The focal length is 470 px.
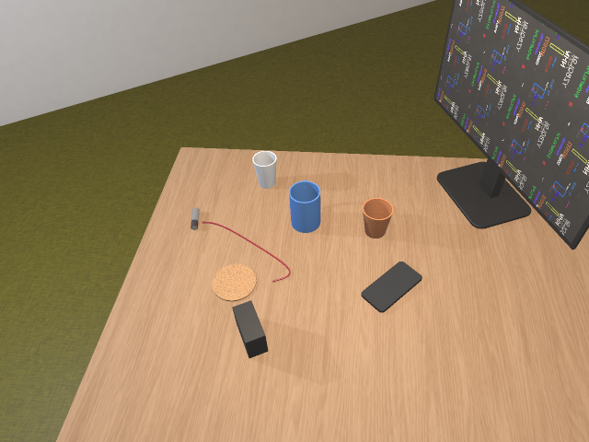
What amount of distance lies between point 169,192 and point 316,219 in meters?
0.437

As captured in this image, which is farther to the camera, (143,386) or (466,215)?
(466,215)

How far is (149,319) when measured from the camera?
41.85 inches

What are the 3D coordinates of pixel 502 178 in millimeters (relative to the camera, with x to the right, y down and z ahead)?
(531, -109, 1208)

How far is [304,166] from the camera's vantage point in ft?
4.554

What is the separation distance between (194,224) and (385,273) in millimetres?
498

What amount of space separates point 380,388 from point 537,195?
551 mm

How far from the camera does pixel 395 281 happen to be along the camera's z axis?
109.4cm

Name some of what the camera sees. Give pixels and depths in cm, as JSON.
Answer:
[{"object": "coaster", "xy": [234, 283], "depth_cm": 111.5}, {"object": "monitor", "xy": [517, 116], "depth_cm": 105.7}, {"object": "mug", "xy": [306, 211], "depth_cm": 115.5}, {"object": "box", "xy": [250, 329], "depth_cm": 95.9}]

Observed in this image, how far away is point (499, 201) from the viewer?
1246mm

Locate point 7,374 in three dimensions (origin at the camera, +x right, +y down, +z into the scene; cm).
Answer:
(-121.3, 64.8, 200.8)

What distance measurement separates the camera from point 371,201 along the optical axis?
46.21 inches

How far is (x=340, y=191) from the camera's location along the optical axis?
131.2 centimetres

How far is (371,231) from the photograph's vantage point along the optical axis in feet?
3.844

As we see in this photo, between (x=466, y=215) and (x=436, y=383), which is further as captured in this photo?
(x=466, y=215)

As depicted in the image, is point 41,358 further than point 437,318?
Yes

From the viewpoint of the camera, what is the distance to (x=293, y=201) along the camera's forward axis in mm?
1147

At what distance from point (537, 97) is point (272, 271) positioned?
68.9 cm
